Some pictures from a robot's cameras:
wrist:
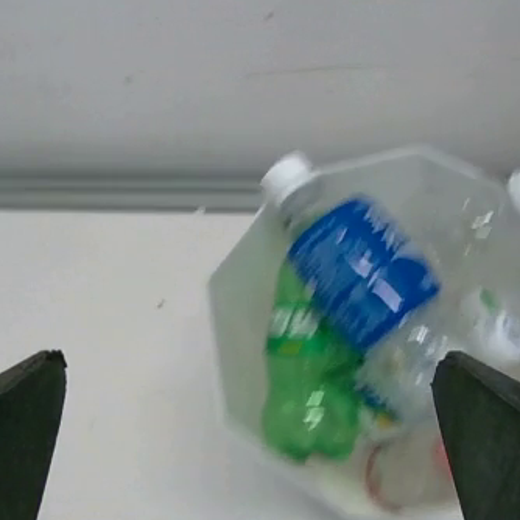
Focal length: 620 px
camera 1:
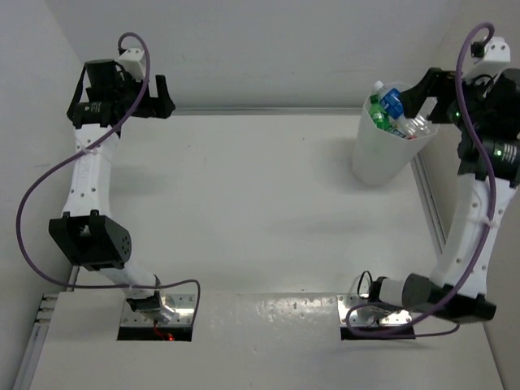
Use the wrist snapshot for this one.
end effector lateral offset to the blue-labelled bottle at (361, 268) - Right by 2.3 inches
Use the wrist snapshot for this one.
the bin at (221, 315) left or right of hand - Left
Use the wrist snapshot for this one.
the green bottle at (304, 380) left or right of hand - Right
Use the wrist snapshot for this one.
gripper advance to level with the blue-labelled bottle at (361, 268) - 5.2 inches
